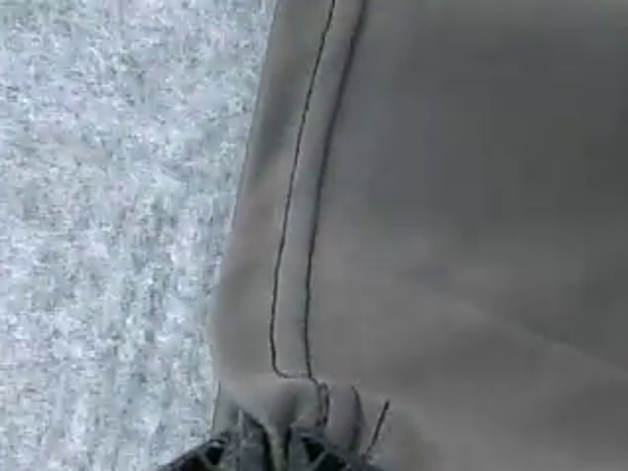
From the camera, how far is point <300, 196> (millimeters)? about 195 millimeters
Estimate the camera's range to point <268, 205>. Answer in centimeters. about 20 centimeters
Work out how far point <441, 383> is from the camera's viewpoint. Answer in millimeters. about 194 millimeters
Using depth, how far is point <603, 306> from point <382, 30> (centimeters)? about 8 centimeters
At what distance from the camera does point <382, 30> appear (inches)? about 8 inches
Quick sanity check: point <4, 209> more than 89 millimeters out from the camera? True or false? true
